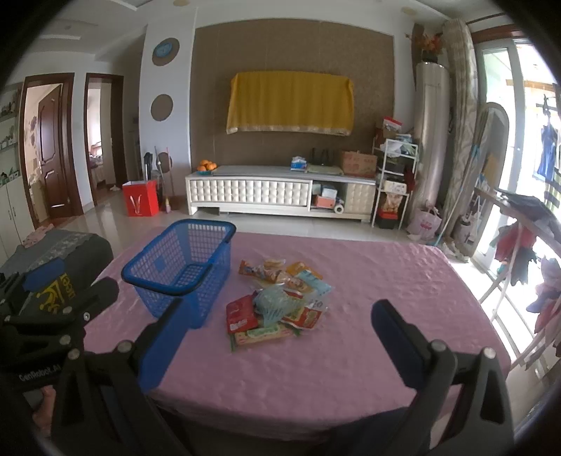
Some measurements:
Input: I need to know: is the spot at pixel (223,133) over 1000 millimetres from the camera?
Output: Yes
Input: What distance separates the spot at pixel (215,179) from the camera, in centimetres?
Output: 177.3 centimetres from the camera.
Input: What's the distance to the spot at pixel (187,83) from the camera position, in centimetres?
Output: The camera is 161.1 centimetres from the spot at pixel (187,83).
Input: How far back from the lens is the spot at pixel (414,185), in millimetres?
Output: Estimated at 1598 millimetres.
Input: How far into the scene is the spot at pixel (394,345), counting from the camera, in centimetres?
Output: 8.1 centimetres.
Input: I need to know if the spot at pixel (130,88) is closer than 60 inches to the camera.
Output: No
